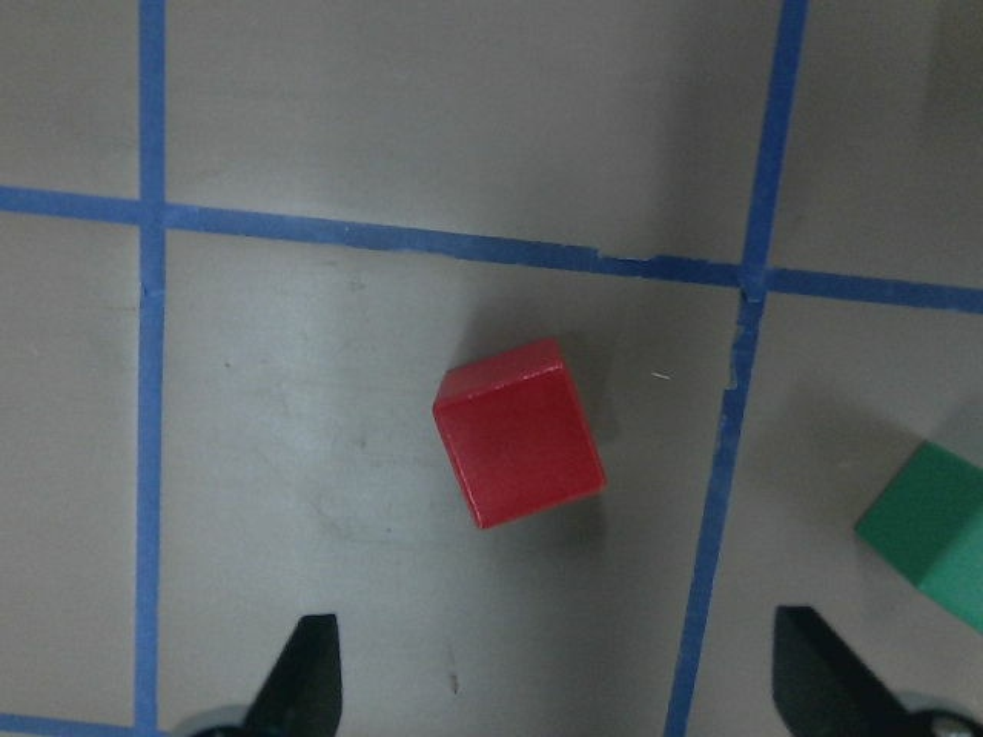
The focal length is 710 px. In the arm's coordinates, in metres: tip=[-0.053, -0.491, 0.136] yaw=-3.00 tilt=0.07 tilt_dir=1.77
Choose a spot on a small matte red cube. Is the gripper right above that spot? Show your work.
Small matte red cube: pixel (510, 418)
Spot straight below the gripper: (532, 494)
Gap right in the image ≈ -0.007 m
Gap up in the image ≈ 0.027 m
Image right, in the arm's axes = (cos(yaw), sin(yaw)) = (cos(-3.00), sin(-3.00)) = (-0.990, -0.141)
Image up, in the arm's axes = (-sin(yaw), cos(yaw)) = (0.141, -0.990)
Move = gap right × image right + gap up × image up = -0.007 × (-0.990, -0.141) + 0.027 × (0.141, -0.990) = (0.011, -0.026) m
Goal = tip + move = (-0.053, -0.491) + (0.011, -0.026) = (-0.042, -0.517) m
Length of the move = √(0.011² + (-0.026)²) = 0.028 m
Lined up (within 0.02 m)? 0.028 ≥ 0.02, so no
